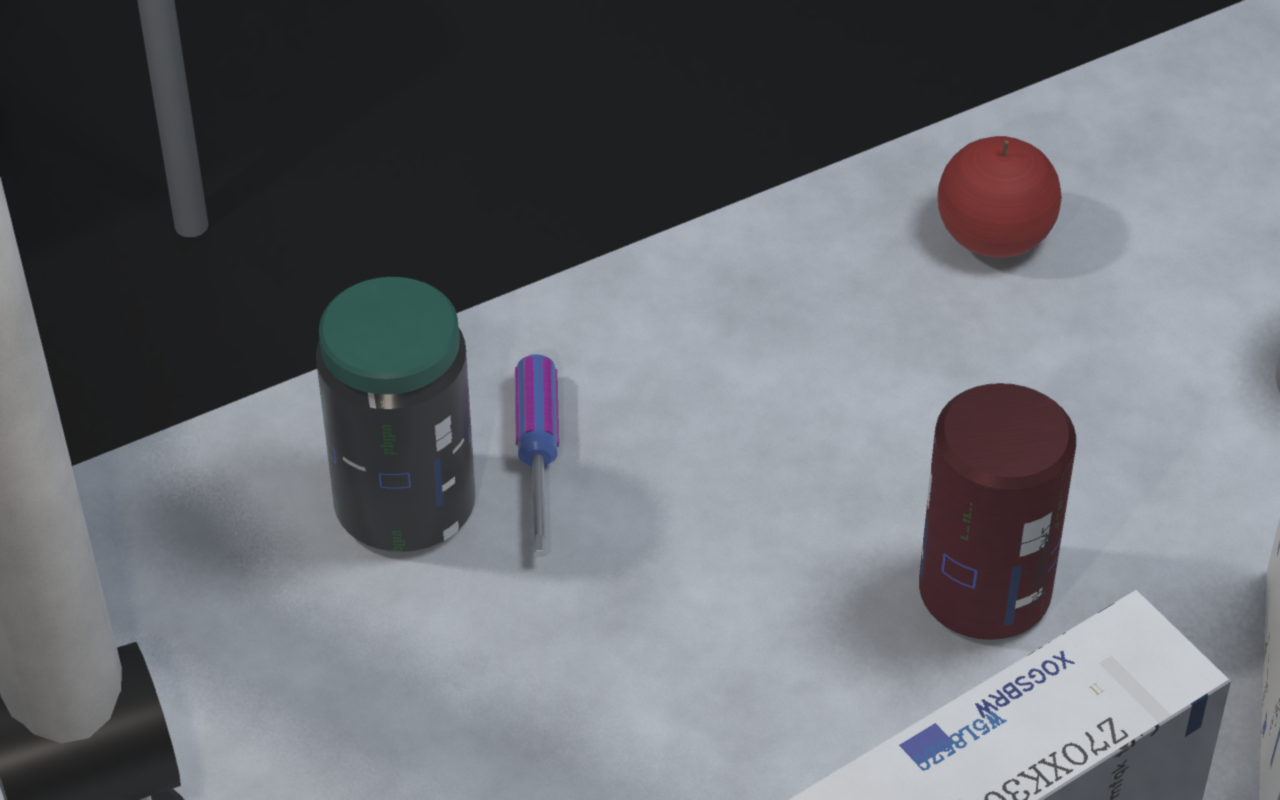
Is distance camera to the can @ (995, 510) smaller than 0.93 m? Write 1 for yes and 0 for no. 0
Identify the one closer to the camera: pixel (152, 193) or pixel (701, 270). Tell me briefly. Going with pixel (701, 270).
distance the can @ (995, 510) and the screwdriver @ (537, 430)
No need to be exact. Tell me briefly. Roughly 0.3 m.
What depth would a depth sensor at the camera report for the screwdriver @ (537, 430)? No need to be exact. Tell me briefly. About 1.6 m.
